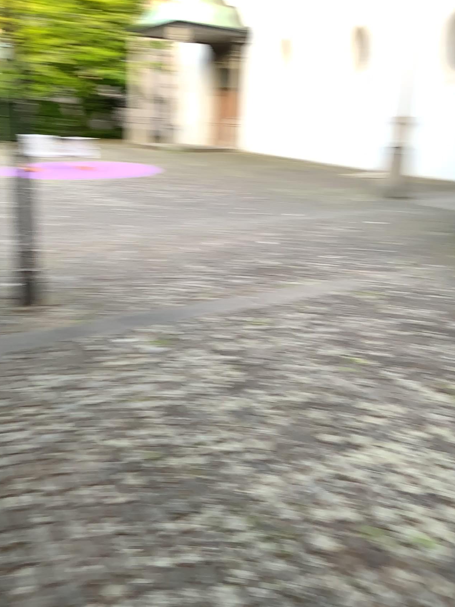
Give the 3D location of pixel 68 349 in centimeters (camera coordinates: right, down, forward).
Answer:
(-105, 30, 376)

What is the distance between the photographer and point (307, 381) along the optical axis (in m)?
3.37

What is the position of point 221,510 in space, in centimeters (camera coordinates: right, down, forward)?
(-2, 80, 223)

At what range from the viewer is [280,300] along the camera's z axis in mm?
4773

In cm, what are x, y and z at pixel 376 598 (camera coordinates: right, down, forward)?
(47, 93, 183)

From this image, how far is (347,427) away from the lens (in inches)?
113

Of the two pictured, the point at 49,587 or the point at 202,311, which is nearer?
the point at 49,587

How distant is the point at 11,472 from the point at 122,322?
6.29 ft

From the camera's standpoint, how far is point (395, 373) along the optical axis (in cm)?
349

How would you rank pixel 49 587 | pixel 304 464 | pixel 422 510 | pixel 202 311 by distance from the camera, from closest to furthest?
pixel 49 587 < pixel 422 510 < pixel 304 464 < pixel 202 311

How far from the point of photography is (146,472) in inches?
97.0

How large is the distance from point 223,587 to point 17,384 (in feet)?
6.18

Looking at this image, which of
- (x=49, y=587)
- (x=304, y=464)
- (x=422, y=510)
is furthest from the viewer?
(x=304, y=464)

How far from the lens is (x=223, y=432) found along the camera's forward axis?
2804 millimetres

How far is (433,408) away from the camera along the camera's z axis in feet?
10.1

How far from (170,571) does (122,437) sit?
0.90 metres

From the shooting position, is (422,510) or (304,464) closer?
(422,510)

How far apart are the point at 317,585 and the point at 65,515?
964mm

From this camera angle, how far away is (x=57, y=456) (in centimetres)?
256

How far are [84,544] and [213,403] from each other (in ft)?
3.89

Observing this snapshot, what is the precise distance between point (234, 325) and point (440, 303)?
1801 millimetres

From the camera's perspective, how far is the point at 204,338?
399 cm
